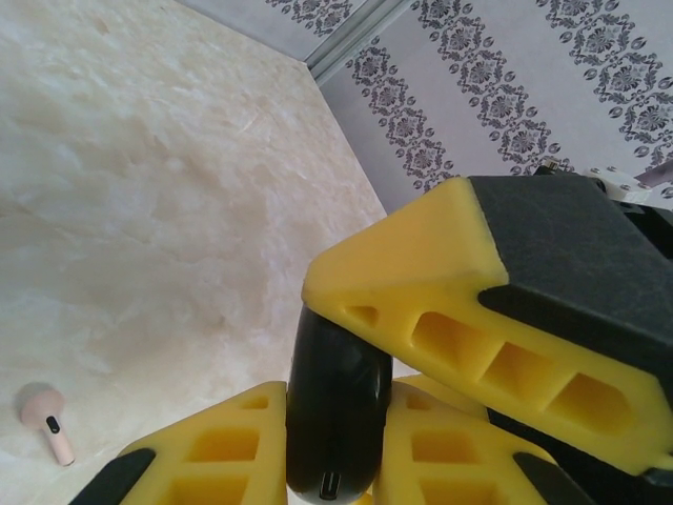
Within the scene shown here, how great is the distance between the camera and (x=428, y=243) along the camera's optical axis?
7.1 centimetres

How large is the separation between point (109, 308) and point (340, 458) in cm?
19.4

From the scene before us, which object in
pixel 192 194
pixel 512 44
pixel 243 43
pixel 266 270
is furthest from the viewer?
pixel 512 44

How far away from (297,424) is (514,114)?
615 millimetres

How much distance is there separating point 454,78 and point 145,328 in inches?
22.37

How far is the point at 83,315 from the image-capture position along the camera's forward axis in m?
0.214

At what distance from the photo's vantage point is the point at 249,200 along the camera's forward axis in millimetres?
372

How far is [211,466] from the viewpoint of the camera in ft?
0.198

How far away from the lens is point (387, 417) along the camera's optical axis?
7.4 centimetres

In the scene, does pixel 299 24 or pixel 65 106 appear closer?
pixel 65 106

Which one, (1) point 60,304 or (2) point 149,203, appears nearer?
(1) point 60,304

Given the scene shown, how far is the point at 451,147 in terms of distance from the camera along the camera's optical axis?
2.064ft

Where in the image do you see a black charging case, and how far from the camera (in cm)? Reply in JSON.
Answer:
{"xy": [331, 411], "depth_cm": 7.5}

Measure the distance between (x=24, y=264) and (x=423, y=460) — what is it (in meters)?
0.217

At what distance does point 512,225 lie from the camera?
70mm

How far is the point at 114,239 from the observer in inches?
9.81

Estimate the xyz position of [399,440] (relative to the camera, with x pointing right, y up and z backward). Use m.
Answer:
(0.011, -0.030, -0.066)

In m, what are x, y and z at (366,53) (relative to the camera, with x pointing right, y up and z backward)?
(0.061, 0.335, -0.679)
